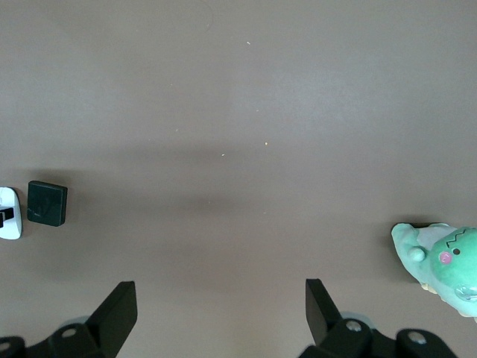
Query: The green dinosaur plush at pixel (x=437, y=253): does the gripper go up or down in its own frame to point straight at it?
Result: down
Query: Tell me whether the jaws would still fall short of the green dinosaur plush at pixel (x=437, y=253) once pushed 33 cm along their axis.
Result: no
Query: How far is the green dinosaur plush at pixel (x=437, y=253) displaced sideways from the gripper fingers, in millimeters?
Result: 301 mm right
